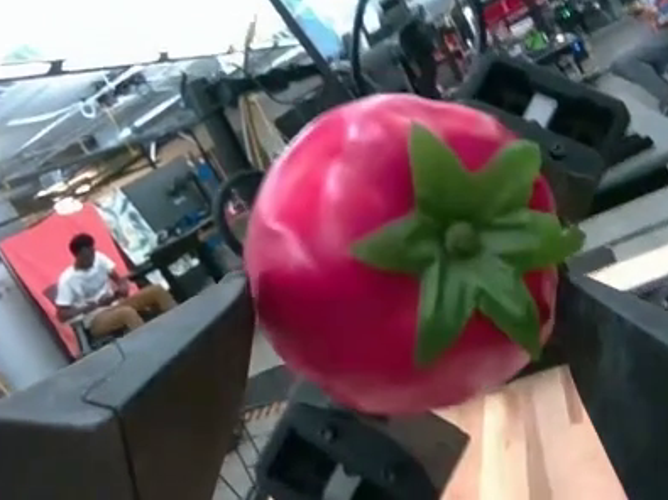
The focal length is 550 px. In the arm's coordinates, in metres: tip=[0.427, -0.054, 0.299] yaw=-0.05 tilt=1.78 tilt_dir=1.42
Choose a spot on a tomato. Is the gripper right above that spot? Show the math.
Tomato: at (408, 240)
Where the gripper would land: (408, 296)
Offset right in the picture ≈ 0.005 m
Offset up in the picture ≈ -0.011 m (as if seen from straight overhead; perspective puts the point's pixel above the landing spot)
Picture right, in the arm's axes = (cos(yaw), sin(yaw)) = (cos(-0.05), sin(-0.05)) = (0.999, -0.050)
Picture up, in the arm's axes = (-sin(yaw), cos(yaw)) = (0.050, 0.999)
Move = offset right × picture right + offset up × picture up = 0.005 × (0.999, -0.050) + (-0.011) × (0.050, 0.999) = (0.004, -0.011) m
Target = tip + move = (0.427, -0.054) + (0.004, -0.011) = (0.431, -0.065) m
Distance to move = √(0.004² + (-0.011)²) = 0.012 m
Lined up (within 0.02 m)? 0.012 < 0.02, so yes
